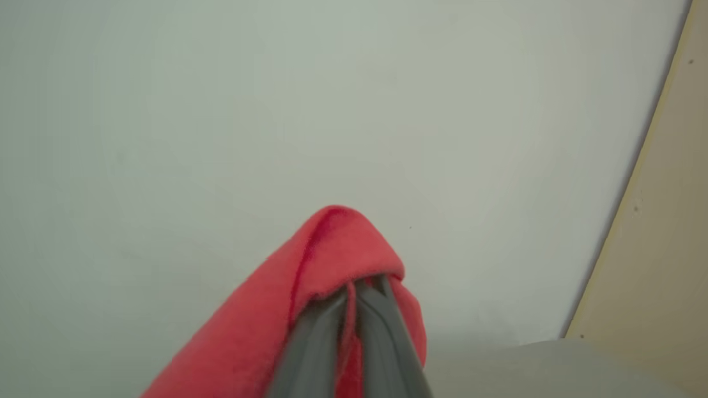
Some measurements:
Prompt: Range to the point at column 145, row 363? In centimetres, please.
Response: That's 55.0 cm.

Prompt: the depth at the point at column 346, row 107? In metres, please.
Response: Estimated at 0.572 m.

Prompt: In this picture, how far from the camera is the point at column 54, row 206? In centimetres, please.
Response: 46.4 cm, roughly.

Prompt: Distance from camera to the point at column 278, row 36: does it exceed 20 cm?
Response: yes

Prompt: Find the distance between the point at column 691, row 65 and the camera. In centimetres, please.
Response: It's roughly 62.2 cm from the lens.

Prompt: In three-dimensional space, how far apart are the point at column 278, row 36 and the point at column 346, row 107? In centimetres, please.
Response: That's roughly 15.5 cm.

